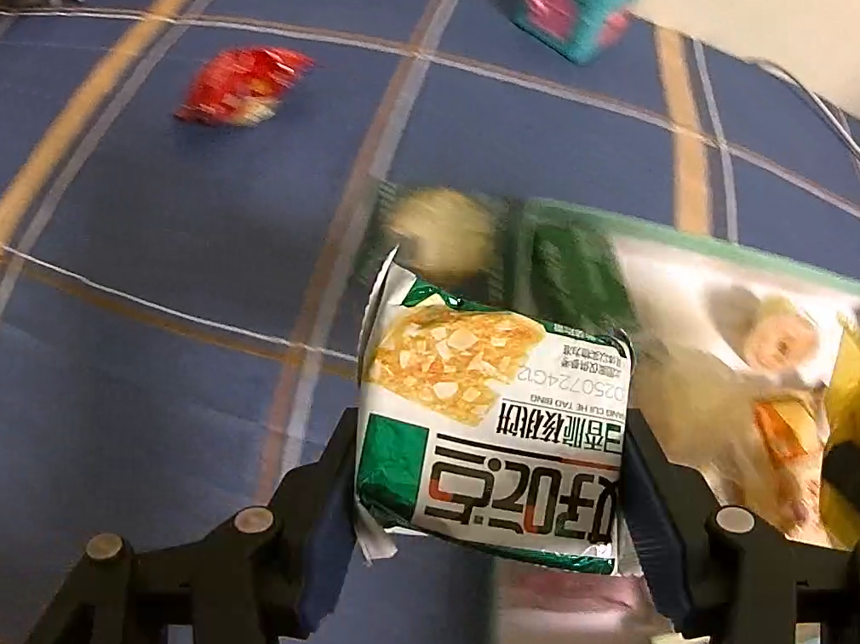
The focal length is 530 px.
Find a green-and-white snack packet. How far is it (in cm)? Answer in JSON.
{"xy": [495, 426], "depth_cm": 9.8}
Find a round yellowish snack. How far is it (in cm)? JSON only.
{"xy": [440, 230], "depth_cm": 26.3}
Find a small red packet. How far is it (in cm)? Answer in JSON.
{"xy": [240, 99], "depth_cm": 26.6}
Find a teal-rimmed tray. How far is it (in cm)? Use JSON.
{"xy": [747, 260], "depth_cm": 30.3}
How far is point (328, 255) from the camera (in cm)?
26.6
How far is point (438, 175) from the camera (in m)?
0.30
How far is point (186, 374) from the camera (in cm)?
21.9
